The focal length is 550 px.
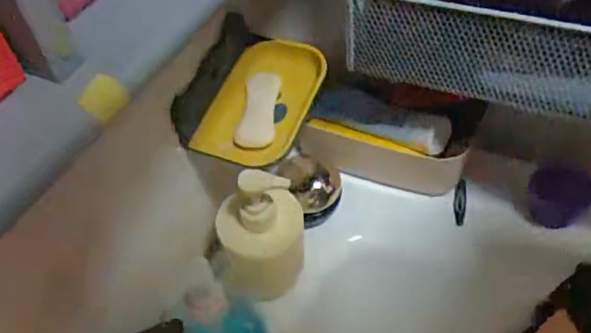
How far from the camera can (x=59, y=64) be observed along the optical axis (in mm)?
232

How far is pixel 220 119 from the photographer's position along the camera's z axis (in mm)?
494

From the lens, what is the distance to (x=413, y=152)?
57.3cm

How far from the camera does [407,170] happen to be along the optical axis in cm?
58.8

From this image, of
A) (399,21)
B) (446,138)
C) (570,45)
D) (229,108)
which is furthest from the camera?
(446,138)

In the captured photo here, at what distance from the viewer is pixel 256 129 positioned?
0.49 m

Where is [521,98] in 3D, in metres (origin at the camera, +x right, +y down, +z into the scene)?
(0.186, -0.056, 0.452)

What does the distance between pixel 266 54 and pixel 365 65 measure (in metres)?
0.09

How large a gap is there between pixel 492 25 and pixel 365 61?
12.2 centimetres

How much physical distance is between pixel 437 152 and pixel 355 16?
0.581 feet

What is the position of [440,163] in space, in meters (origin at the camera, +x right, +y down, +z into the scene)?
(0.150, -0.003, 0.570)

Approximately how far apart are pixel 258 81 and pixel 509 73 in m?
0.21

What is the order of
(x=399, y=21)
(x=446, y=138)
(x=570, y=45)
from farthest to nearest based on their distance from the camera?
1. (x=446, y=138)
2. (x=399, y=21)
3. (x=570, y=45)

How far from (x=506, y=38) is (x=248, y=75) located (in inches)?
8.78

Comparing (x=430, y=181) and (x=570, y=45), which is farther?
(x=430, y=181)

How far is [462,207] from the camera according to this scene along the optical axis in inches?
23.27

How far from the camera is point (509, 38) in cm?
41.6

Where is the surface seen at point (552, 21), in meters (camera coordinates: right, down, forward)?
(0.182, -0.103, 0.389)

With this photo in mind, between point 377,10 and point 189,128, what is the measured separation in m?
0.19

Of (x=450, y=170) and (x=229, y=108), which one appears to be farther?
(x=450, y=170)

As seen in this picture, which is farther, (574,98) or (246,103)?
(246,103)

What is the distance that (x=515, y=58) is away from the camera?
0.43 metres

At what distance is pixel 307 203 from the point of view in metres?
0.57
